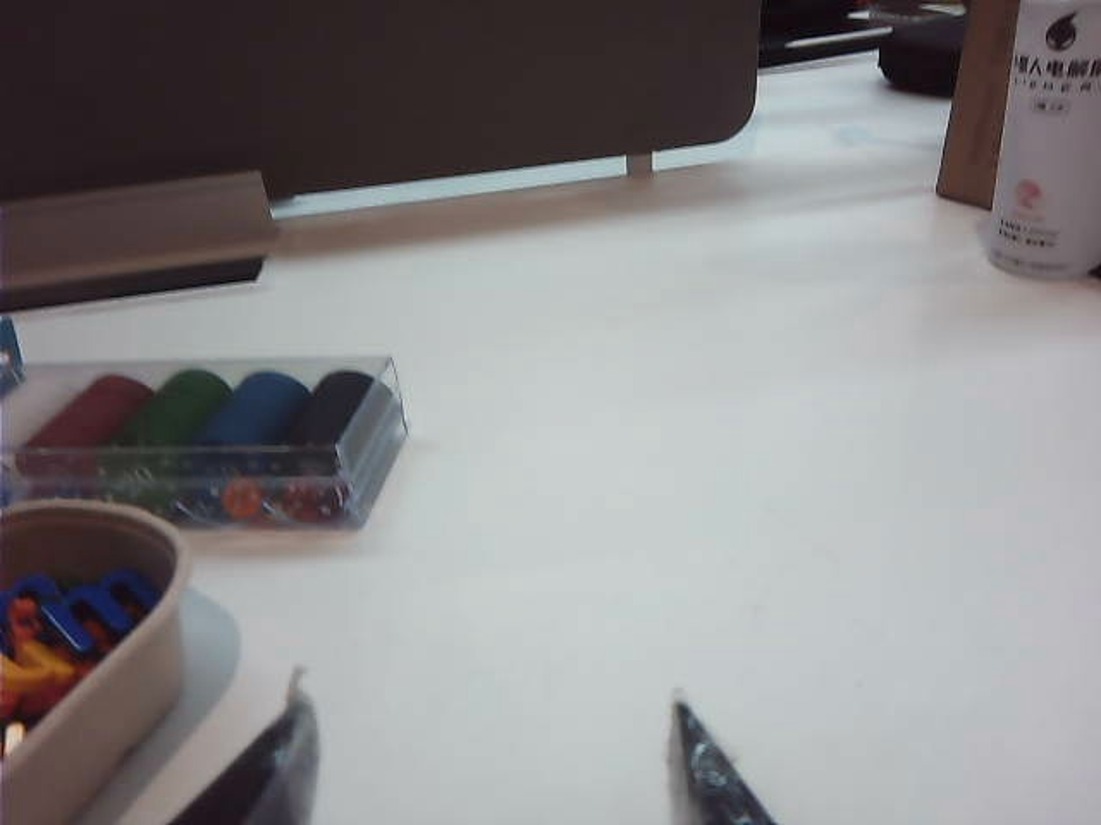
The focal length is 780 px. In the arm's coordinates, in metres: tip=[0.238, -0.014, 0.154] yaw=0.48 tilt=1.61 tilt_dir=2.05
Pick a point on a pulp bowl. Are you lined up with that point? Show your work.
Pulp bowl: at (95, 679)
Where the gripper would land if it went straight down: below the image
Offset right in the image ≈ -0.131 m
Offset up in the image ≈ 0.085 m
Image right, in the arm's axes = (cos(yaw), sin(yaw)) = (cos(0.48), sin(0.48)) = (0.887, 0.462)
Image up, in the arm's axes = (-sin(yaw), cos(yaw)) = (-0.462, 0.887)
Move = offset right × image right + offset up × image up = -0.131 × (0.887, 0.462) + 0.085 × (-0.462, 0.887) = (-0.155, 0.015) m
New position = tip + move = (0.238, -0.014) + (-0.155, 0.015) = (0.083, 0.001) m
Length of the move = √((-0.155)² + 0.015²) = 0.156 m
Lined up (within 0.02 m)? 0.156 ≥ 0.02, so no
